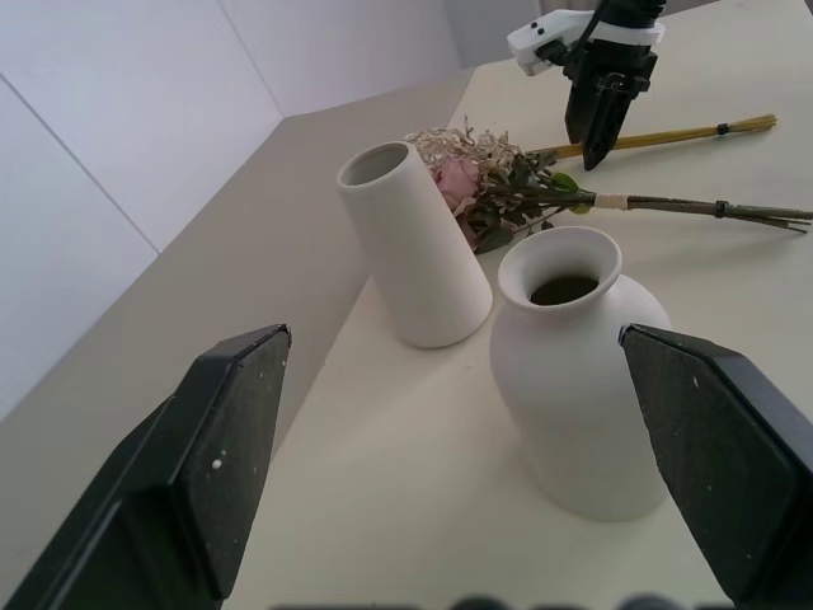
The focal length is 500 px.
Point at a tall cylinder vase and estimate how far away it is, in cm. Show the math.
Pixel: (427, 273)
Edges: (377, 146), (455, 342)
Apparent span = sqrt((455 - 377)^2 + (342 - 146)^2) = 211 px
Actual span: about 14.8 cm
Distance = focal length * actual span / apparent span = 500 * 14.8 / 211 = 35.1 cm
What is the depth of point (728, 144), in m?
0.419
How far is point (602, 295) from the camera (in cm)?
18.0
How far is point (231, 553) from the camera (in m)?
0.072
